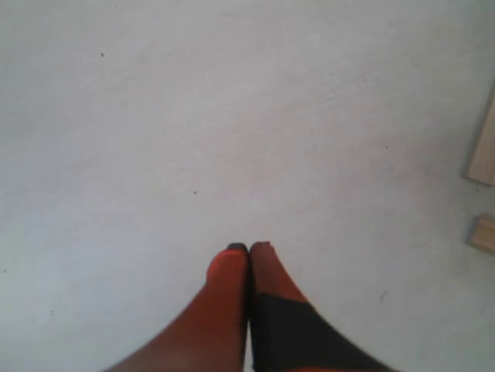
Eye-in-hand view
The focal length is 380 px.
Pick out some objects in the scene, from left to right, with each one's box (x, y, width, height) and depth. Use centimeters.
1. wooden block: [466, 99, 29, 86]; 23.9 cm
2. wooden block: [469, 213, 26, 40]; 23.5 cm

